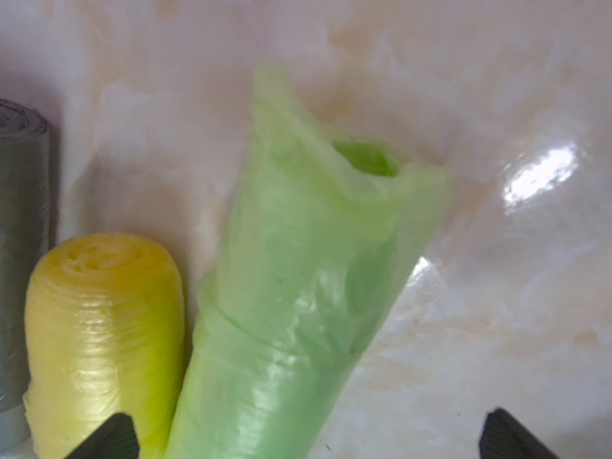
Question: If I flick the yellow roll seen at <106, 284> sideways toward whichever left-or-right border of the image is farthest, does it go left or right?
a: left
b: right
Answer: b

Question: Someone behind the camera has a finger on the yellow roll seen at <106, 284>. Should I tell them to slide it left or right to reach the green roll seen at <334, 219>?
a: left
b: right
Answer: b

